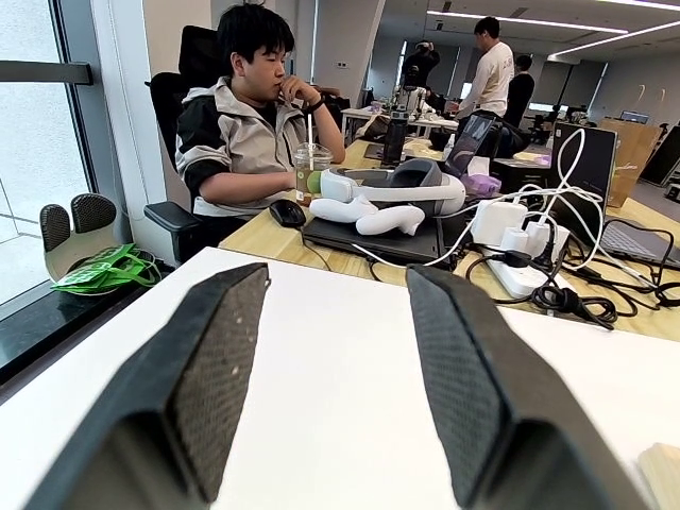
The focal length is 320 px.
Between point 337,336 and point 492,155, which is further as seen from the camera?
point 492,155

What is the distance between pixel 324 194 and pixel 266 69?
0.564 meters

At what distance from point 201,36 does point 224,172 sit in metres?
0.426

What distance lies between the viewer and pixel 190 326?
0.209 ft

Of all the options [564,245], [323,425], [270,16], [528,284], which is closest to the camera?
[323,425]

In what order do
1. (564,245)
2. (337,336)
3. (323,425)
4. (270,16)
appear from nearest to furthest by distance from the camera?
(323,425) → (337,336) → (564,245) → (270,16)

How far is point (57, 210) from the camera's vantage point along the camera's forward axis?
1227 millimetres

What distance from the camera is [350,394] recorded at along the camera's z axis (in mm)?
293

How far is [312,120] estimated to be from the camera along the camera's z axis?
1133 mm

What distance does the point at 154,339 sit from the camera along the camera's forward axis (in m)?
0.061

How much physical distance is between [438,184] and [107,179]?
1.408 meters

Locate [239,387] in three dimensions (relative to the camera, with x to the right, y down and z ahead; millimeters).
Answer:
(-24, 30, 79)

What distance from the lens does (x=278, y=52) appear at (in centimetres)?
95.6

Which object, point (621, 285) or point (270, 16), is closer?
point (621, 285)

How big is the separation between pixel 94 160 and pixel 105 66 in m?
0.389

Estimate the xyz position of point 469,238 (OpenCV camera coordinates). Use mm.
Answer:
(251, -48, 615)

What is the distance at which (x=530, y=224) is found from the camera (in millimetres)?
548

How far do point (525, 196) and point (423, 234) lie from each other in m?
0.189

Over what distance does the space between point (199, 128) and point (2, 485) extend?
876mm

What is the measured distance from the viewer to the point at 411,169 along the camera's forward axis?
2.388 ft

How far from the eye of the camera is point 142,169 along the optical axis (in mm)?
1330

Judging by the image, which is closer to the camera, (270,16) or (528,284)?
(528,284)

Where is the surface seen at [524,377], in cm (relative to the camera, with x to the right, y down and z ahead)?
(3.1, 1.9, 5.4)
